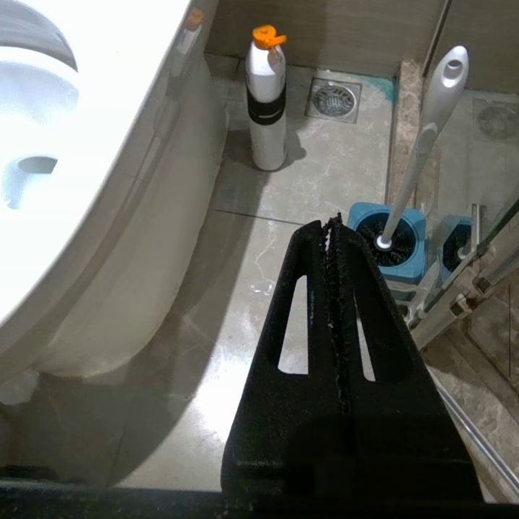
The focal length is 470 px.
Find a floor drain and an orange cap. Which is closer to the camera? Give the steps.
Floor drain: pixel (333, 100), depth ≈ 89.2 cm
Orange cap: pixel (265, 37), depth ≈ 58.6 cm
Comparison: 58.6 < 89.2
Closer to the camera: orange cap
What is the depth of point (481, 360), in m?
0.66
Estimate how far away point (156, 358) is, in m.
0.70
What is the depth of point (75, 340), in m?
0.55
